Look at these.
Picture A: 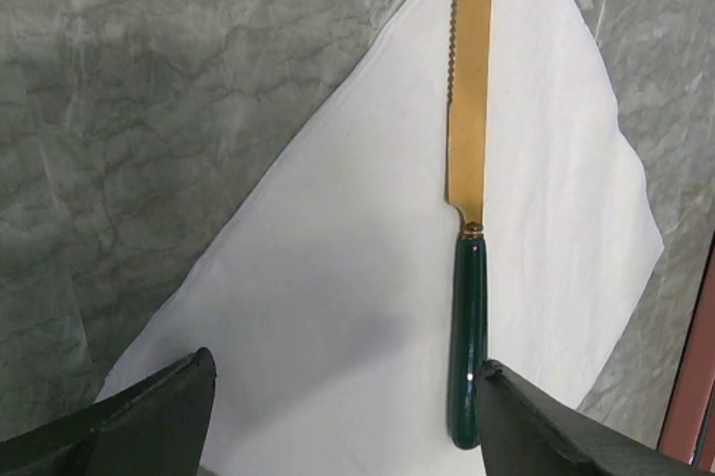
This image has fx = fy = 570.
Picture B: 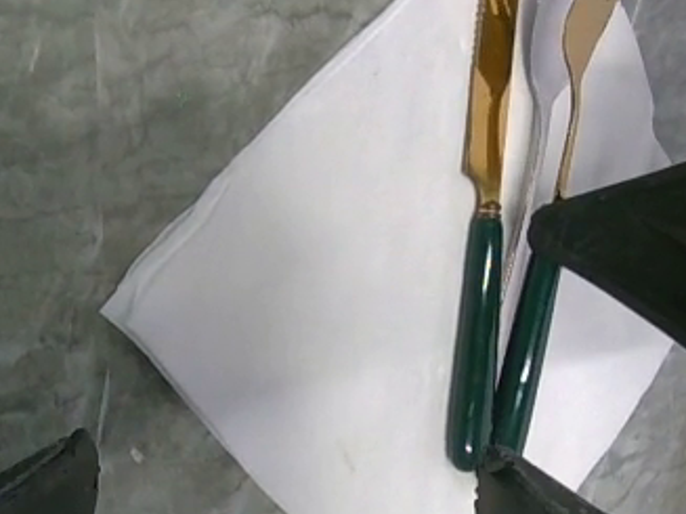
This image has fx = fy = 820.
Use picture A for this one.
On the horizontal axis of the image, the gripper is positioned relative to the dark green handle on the left.
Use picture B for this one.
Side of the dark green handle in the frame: right.
